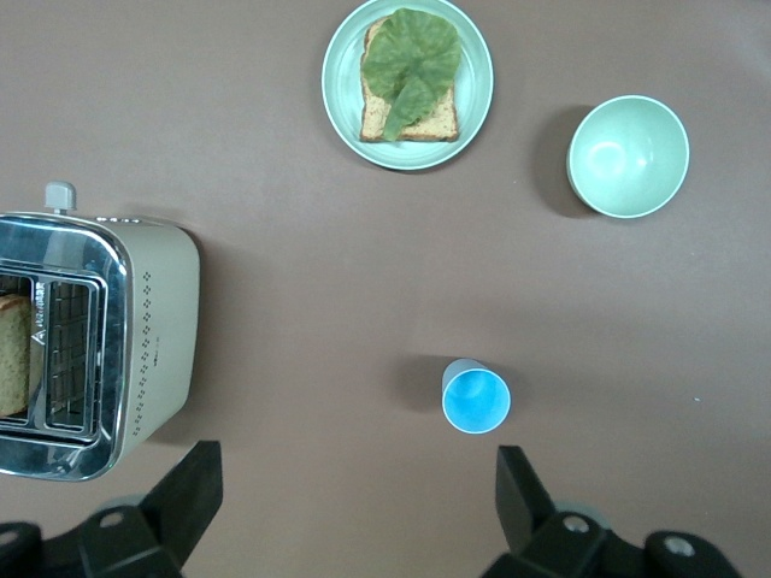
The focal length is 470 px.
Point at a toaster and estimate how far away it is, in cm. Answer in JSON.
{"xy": [100, 289], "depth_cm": 41.4}
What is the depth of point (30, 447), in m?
0.44
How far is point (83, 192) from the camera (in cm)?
58.0
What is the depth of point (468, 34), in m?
0.55
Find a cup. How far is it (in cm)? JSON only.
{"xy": [475, 394], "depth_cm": 59.2}
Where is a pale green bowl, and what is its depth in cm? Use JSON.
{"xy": [628, 155], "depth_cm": 56.2}
